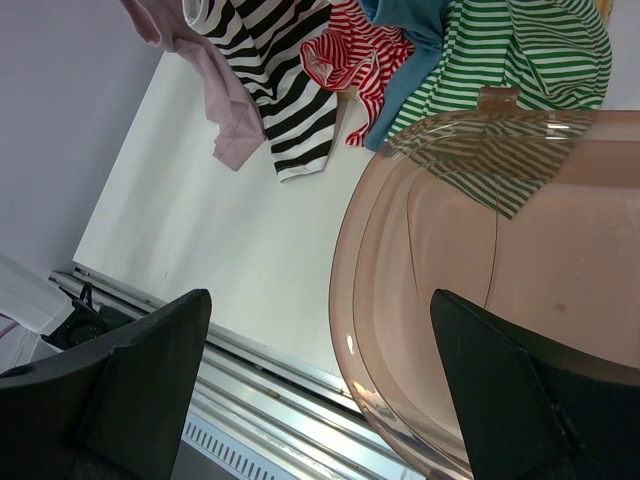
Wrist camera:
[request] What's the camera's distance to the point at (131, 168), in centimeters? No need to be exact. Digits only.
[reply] 80
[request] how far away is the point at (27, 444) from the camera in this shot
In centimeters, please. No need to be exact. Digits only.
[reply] 6
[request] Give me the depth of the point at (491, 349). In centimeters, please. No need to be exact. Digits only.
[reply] 10
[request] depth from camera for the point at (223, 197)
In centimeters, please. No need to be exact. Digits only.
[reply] 66
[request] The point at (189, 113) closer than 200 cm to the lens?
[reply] Yes.
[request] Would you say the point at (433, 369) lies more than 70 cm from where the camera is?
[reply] No.
